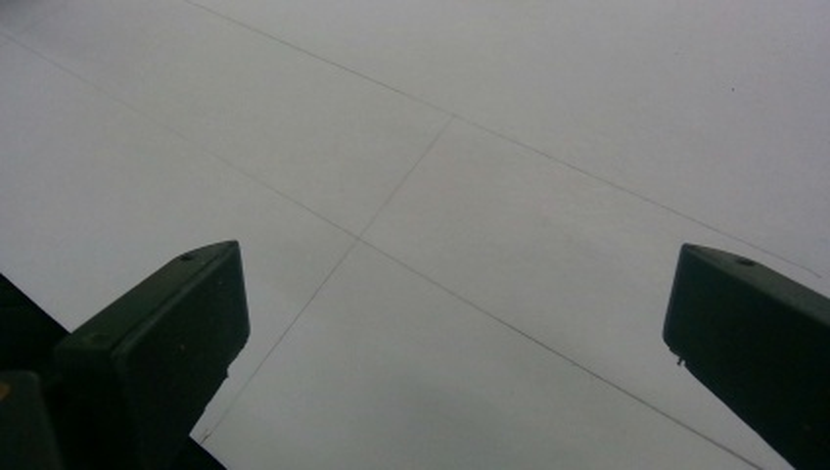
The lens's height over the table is 18.8 cm.
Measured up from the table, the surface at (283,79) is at 0.0 cm.
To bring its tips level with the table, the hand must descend 8.4 cm.
